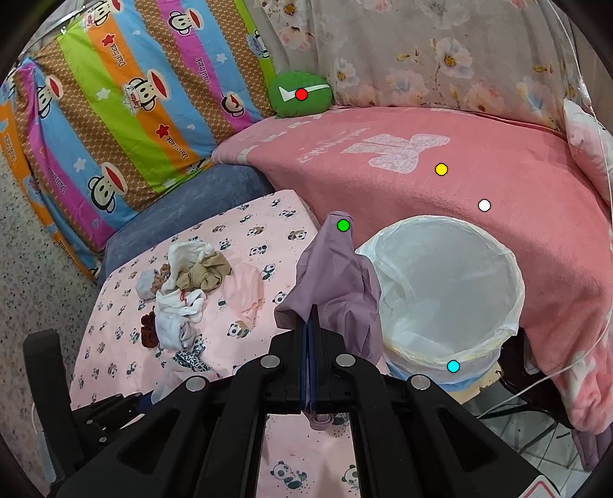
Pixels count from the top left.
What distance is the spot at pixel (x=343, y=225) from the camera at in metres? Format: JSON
{"estimate_m": 0.156}
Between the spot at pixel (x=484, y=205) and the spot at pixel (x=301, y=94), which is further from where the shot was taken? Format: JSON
{"estimate": "spot at pixel (x=301, y=94)"}
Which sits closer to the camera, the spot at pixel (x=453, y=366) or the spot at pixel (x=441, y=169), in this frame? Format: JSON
{"estimate": "spot at pixel (x=453, y=366)"}
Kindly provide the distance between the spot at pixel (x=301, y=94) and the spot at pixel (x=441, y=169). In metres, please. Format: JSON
{"estimate_m": 0.998}
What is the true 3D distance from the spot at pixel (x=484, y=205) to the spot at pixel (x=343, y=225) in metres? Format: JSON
{"estimate_m": 0.304}
